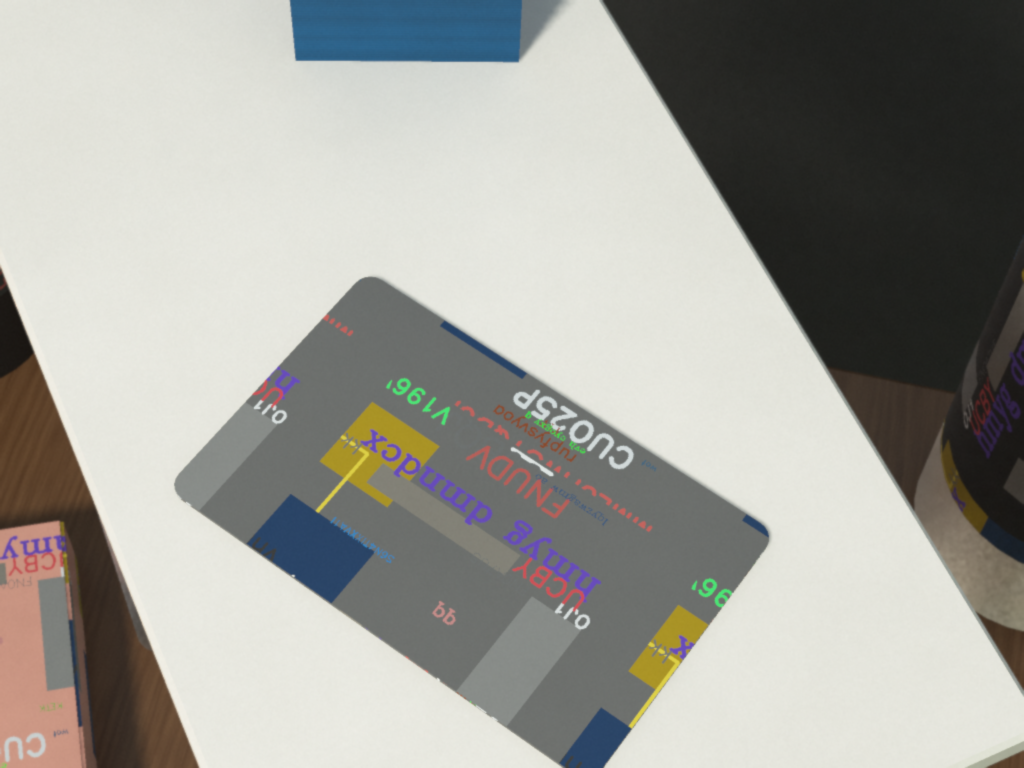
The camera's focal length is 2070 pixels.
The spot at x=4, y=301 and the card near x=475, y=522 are 32.8 cm apart.
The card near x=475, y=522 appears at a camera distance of 34.2 cm.
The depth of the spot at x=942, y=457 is 60.7 cm.
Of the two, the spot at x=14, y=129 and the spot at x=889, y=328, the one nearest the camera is the spot at x=14, y=129.
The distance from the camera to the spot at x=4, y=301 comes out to 63.1 cm.
